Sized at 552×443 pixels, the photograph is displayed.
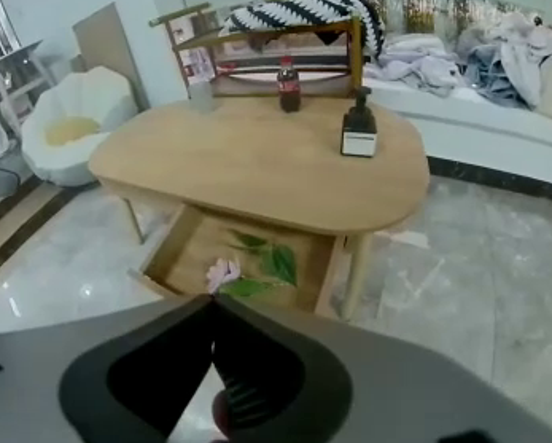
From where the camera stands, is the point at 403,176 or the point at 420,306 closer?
the point at 403,176

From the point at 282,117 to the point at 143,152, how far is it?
0.422 m

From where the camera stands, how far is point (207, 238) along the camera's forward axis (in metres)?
0.538

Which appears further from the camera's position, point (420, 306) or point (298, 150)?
point (420, 306)

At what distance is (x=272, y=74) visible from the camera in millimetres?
965

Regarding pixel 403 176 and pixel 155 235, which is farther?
pixel 155 235

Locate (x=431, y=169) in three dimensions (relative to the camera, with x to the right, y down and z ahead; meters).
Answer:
(0.739, -0.214, 1.068)

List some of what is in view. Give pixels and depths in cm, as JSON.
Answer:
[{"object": "drawer", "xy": [247, 255], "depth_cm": 50.2}]

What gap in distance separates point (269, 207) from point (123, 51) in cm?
152.8

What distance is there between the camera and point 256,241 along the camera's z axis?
1.687ft

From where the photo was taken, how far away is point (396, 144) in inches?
20.54

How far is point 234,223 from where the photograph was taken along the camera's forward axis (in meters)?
0.549

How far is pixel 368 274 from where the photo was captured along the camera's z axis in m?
0.824

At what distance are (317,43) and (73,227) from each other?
5.345ft

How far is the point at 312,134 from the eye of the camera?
0.577 m

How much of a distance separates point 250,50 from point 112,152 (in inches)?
29.25

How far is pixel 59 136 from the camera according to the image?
108.1 cm

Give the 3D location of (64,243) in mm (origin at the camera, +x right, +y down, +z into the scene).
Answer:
(-1081, 160, 961)
